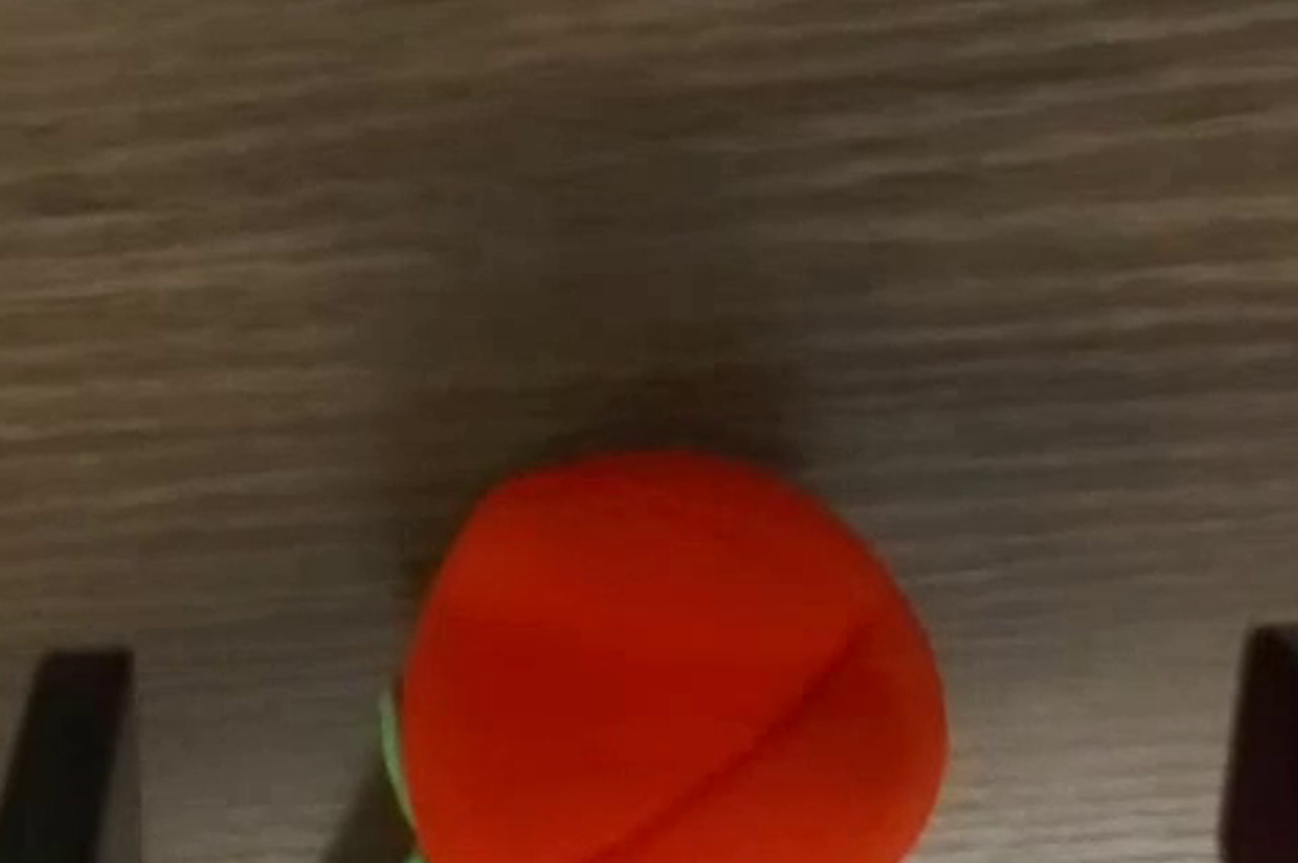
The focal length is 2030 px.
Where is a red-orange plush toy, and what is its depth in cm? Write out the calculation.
Location: (668, 698)
Opposite edges: (389, 709), (946, 723)
Size in the image = √((946 − 389)² + (723 − 709)²) = 557 px
True size ≈ 4.9 cm
Depth = focal length × true size / size in the image = 2030 × 4.9 / 557 = 17.9 cm
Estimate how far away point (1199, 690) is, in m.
0.220
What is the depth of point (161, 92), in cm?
19.3
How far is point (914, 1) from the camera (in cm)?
18.9
